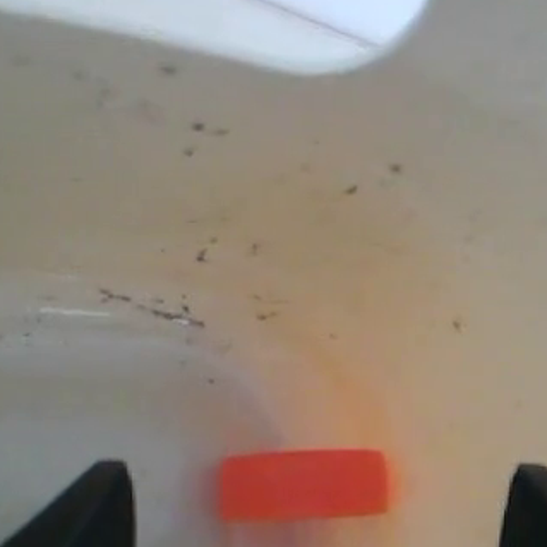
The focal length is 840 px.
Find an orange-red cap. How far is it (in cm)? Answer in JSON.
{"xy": [282, 489], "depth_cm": 16.4}
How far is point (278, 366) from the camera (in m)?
0.179
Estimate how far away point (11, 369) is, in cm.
16.1
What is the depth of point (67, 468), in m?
0.160
